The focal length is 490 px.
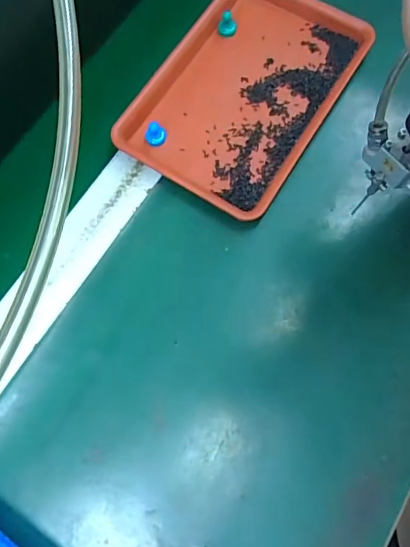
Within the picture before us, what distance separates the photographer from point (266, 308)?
1.384 feet

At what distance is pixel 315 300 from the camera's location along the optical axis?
1.394ft

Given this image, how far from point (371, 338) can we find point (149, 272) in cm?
19.2

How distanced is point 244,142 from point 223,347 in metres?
0.186

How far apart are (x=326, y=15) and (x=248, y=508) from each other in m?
0.441

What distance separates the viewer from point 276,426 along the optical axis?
0.394 meters

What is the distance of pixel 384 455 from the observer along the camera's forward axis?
0.385m

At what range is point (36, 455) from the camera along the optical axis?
0.382m

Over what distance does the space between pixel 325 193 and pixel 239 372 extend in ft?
0.564

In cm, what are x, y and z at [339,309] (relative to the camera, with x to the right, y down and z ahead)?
(11.4, 2.9, 42.2)

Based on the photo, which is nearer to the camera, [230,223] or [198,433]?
[198,433]

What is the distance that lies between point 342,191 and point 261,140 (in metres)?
0.087

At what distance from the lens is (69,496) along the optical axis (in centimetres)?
38.1

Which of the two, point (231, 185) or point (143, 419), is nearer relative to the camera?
point (143, 419)

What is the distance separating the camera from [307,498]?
38.1 cm

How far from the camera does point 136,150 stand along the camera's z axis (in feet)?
1.422

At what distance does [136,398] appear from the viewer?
0.394m

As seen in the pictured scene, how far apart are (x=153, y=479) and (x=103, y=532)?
0.049 m

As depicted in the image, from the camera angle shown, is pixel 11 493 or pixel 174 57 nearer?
pixel 11 493

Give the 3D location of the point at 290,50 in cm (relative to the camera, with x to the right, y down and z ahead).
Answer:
(8.6, -22.4, 47.3)

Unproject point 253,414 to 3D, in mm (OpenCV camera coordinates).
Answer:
(38, 107, 396)
